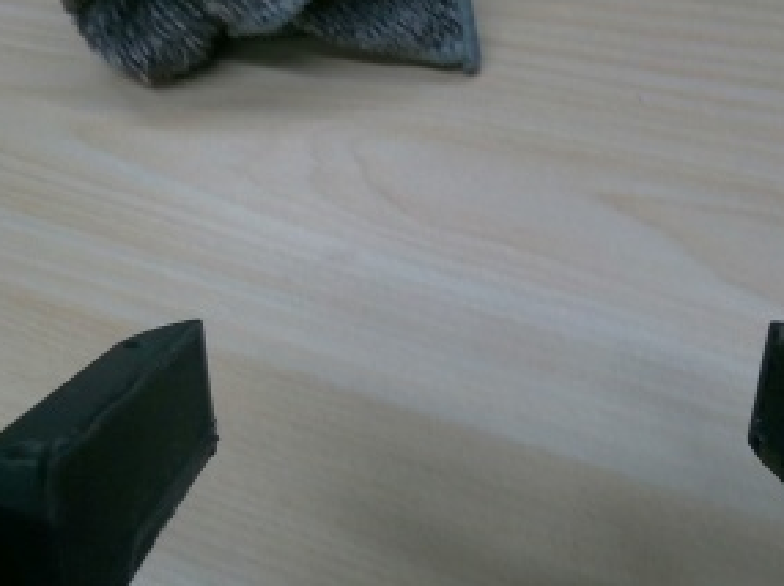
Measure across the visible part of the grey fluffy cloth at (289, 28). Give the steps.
Physical size ≈ 11.8 cm
Opposite edges: (80, 28), (475, 28)
Size in the image = 475 − 80 = 395 px
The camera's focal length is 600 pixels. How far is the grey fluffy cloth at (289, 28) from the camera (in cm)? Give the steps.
Depth = focal length × physical size / size in the image = 600 × 11.8 / 395 = 17.9 cm
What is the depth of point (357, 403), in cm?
13.7
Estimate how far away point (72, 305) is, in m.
0.154
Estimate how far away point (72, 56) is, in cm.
19.9
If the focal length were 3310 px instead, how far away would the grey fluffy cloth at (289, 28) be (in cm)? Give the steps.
Depth = focal length × physical size / size in the image = 3310 × 11.8 / 395 = 98.9 cm
